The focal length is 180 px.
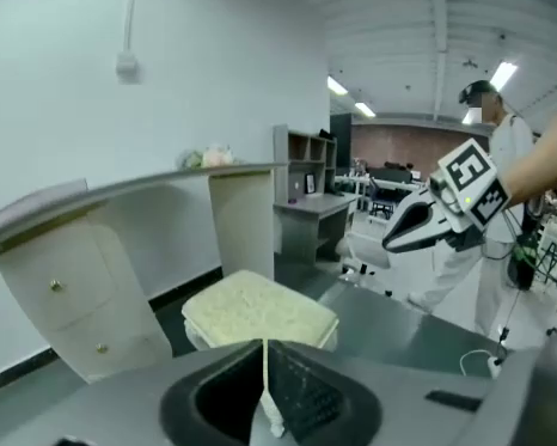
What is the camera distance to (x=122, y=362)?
1.113 ft

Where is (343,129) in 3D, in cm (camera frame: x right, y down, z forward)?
(85.0, -123.9, 224.3)

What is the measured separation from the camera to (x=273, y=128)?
1.38 m

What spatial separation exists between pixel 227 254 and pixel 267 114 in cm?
110.3

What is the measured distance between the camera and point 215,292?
465 millimetres

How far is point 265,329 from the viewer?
0.36 m

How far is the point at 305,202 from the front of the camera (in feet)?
5.14

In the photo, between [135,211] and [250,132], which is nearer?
[135,211]

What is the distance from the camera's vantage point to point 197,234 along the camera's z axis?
1.06 meters

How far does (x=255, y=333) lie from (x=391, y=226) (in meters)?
0.34

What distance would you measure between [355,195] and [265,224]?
161.1cm

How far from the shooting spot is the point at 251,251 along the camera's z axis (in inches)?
31.14

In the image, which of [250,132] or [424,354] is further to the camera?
[250,132]

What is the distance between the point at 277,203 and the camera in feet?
4.91

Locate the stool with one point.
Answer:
(258, 312)

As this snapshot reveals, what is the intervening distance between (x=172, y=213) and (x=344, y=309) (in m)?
1.11

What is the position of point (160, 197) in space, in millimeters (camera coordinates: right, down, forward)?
(-614, -150, 850)

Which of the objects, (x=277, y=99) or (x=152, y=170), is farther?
(x=277, y=99)
